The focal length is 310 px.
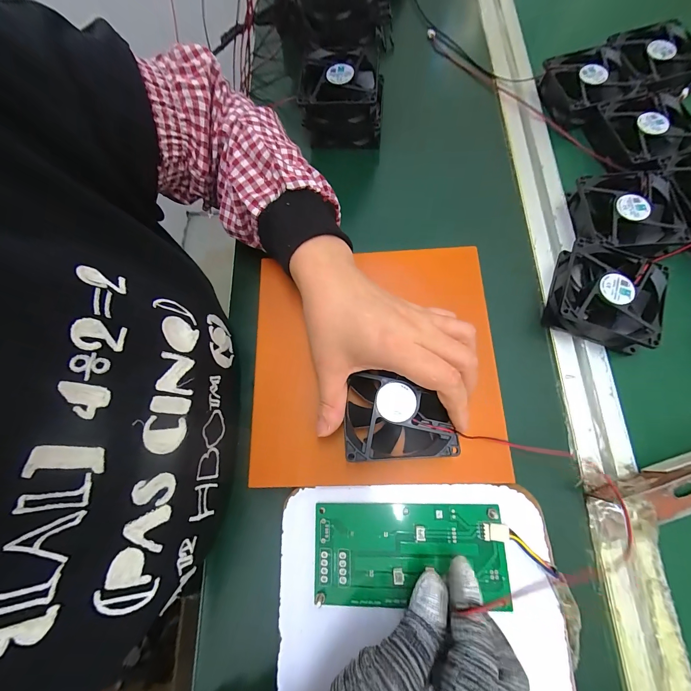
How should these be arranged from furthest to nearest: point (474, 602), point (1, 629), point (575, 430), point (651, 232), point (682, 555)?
point (682, 555), point (651, 232), point (575, 430), point (474, 602), point (1, 629)

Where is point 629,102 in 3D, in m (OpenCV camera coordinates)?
(0.298, -0.255, 0.329)

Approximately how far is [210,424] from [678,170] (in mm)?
478

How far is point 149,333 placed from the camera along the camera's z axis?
19.6 cm

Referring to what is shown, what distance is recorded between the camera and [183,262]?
0.265m

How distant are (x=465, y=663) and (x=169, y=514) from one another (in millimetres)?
180

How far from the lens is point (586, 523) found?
0.239 meters

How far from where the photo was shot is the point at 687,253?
0.291 metres

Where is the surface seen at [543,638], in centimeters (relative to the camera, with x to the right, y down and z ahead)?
(13.1, 19.4, 20.6)

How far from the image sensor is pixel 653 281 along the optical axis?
269 millimetres

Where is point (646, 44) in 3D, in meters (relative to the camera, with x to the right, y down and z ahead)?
(0.329, -0.329, 0.342)

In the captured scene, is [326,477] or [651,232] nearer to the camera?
[326,477]

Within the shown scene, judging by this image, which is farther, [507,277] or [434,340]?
[507,277]

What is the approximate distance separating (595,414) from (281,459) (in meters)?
0.262

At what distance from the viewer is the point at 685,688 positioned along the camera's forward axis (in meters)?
0.207

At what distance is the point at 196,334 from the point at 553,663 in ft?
1.065

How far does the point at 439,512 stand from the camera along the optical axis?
0.232 meters

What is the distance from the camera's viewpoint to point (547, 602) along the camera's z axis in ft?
0.694

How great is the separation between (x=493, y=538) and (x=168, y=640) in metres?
0.878

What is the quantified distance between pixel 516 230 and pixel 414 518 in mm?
302

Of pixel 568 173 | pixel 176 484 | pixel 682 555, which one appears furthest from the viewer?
pixel 682 555

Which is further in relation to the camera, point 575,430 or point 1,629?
point 575,430

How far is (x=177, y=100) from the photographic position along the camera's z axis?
23.8cm
